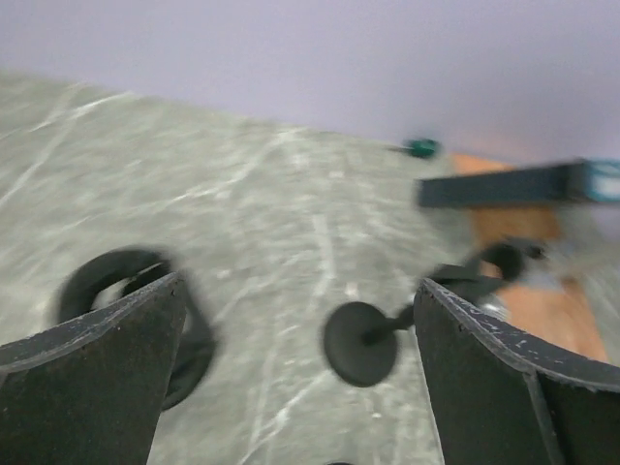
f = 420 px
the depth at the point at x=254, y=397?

about 471 millimeters

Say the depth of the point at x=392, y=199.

about 690 millimeters

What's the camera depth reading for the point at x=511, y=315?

about 647 millimeters

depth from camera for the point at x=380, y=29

about 543 millimeters

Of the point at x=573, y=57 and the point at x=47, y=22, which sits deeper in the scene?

the point at x=573, y=57

